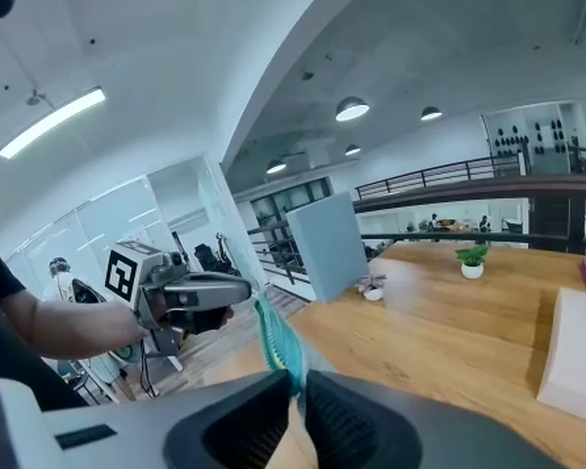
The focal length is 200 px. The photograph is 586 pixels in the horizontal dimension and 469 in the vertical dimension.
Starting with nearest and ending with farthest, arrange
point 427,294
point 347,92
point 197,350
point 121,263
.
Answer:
1. point 121,263
2. point 427,294
3. point 197,350
4. point 347,92

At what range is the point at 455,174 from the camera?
4327 mm

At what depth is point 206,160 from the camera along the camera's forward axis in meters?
2.702

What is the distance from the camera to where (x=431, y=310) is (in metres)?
0.393

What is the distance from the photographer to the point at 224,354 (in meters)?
1.750

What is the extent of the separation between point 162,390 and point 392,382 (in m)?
2.290

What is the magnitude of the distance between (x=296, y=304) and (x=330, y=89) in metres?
3.974

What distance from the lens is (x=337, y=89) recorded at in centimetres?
360.1

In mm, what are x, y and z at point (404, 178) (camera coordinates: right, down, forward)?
(3291, -1803, 5507)

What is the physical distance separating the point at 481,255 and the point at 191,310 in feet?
2.153

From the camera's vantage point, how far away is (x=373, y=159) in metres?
6.099

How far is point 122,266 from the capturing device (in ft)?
0.709

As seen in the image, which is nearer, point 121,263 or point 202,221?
point 121,263

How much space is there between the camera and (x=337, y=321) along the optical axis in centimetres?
50.6

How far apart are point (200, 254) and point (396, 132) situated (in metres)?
5.953

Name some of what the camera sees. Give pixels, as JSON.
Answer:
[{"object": "pouch", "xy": [275, 335]}]

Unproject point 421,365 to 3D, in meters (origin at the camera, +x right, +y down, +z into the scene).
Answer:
(0.238, 0.234, 0.271)

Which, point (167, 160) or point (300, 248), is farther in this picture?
point (167, 160)
